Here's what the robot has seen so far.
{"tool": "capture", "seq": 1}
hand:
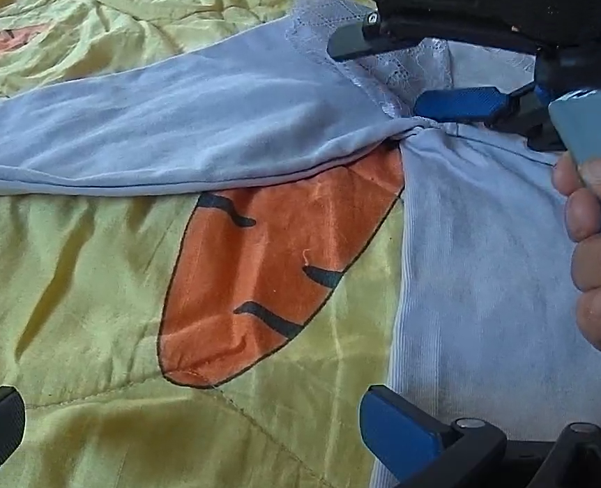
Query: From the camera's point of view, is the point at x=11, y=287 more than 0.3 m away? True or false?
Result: False.
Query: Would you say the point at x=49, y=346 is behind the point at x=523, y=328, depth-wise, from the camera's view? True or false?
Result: False.
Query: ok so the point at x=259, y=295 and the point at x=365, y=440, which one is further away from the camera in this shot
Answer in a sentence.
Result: Of the point at x=259, y=295 and the point at x=365, y=440, the more remote from the camera is the point at x=259, y=295.
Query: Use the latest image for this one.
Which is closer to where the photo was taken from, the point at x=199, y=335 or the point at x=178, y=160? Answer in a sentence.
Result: Looking at the point at x=199, y=335 and the point at x=178, y=160, the camera sits closer to the point at x=199, y=335.
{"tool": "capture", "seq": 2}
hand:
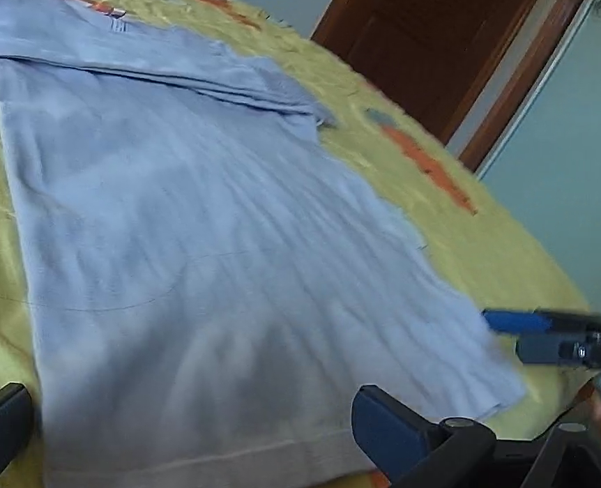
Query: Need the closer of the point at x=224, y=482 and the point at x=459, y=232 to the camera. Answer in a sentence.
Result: Of the point at x=224, y=482 and the point at x=459, y=232, the camera is closer to the point at x=224, y=482.
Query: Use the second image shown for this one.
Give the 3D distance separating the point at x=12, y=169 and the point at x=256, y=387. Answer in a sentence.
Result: In the real scene, the point at x=12, y=169 and the point at x=256, y=387 are separated by 0.141 m, point to point.
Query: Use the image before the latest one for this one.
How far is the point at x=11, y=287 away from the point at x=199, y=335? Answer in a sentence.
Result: From the point at x=11, y=287 to the point at x=199, y=335 it is 0.076 m.
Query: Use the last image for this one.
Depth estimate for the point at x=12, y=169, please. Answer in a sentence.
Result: The image puts the point at x=12, y=169 at a depth of 0.203 m.
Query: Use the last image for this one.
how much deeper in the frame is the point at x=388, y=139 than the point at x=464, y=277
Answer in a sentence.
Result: Subtracting the depth of the point at x=464, y=277 from that of the point at x=388, y=139 gives 0.240 m.
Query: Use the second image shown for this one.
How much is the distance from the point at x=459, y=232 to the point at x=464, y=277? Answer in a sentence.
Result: The real-world distance between the point at x=459, y=232 and the point at x=464, y=277 is approximately 0.103 m.
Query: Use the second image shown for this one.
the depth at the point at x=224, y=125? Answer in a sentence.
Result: The point at x=224, y=125 appears at a camera distance of 0.375 m.
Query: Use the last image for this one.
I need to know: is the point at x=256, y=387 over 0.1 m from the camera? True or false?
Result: True.
